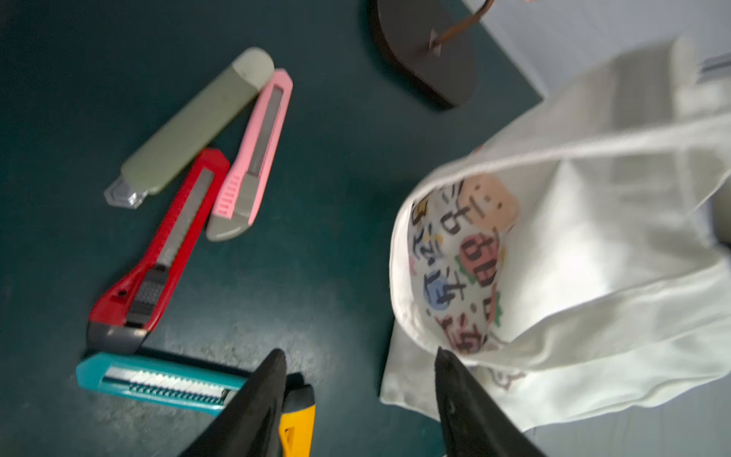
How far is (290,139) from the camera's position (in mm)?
257

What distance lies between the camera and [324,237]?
281 millimetres

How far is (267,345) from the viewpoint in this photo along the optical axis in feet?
0.813

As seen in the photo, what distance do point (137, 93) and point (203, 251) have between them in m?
0.119

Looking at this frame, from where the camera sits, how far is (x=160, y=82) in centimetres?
19.6

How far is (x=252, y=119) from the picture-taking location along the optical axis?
0.227 metres

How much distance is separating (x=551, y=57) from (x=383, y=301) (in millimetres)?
612

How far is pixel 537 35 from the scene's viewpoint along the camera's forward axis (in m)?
0.502

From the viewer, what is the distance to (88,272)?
176 millimetres

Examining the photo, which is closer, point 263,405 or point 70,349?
point 263,405

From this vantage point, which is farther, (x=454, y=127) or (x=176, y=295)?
(x=454, y=127)

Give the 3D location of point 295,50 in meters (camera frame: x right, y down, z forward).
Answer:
(-0.067, -0.163, 0.257)

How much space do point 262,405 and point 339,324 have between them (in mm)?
233

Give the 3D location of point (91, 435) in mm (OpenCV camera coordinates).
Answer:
(-190, 139, 179)

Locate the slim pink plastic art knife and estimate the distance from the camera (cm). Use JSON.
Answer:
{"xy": [257, 146], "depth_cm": 22.7}

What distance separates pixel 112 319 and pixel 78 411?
65mm

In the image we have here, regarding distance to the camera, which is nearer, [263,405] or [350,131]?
[263,405]

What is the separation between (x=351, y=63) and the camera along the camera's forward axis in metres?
0.296
